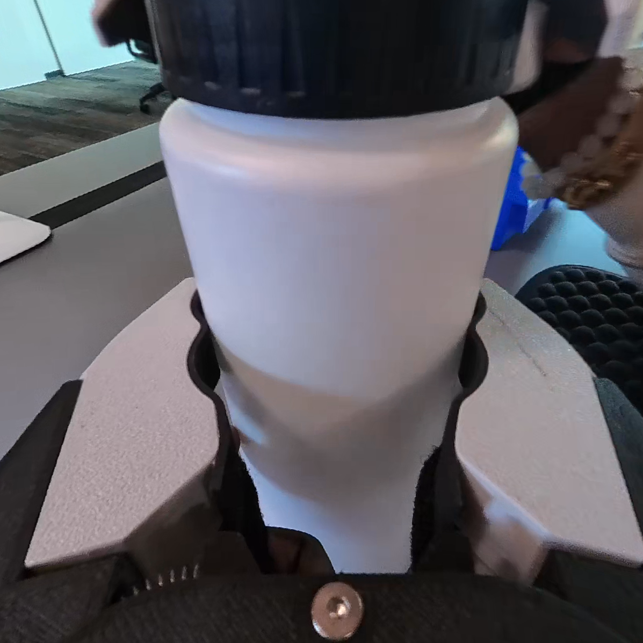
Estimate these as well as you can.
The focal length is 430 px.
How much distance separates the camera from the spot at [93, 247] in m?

0.419

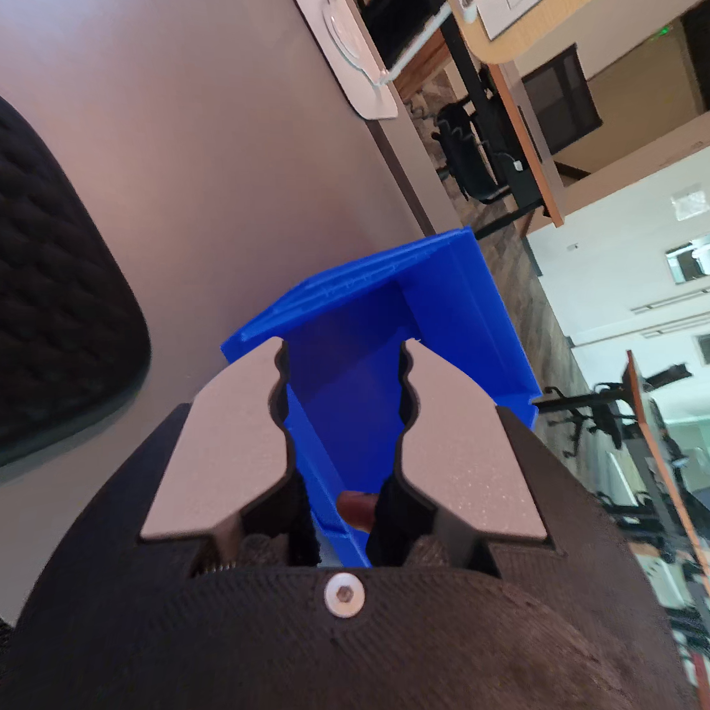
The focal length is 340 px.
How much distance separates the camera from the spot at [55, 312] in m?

0.155

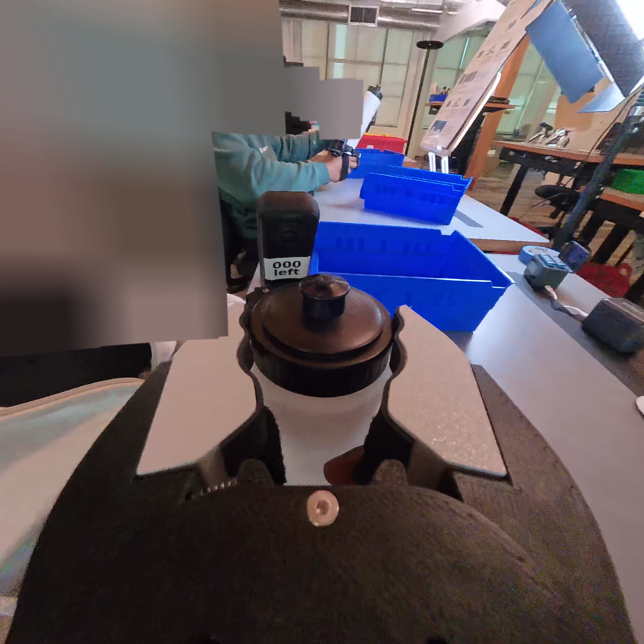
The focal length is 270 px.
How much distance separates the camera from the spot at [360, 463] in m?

0.260

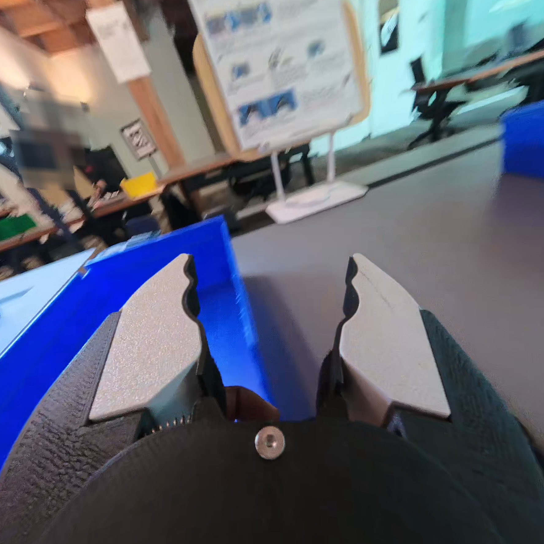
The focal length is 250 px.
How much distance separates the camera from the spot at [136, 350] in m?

0.073

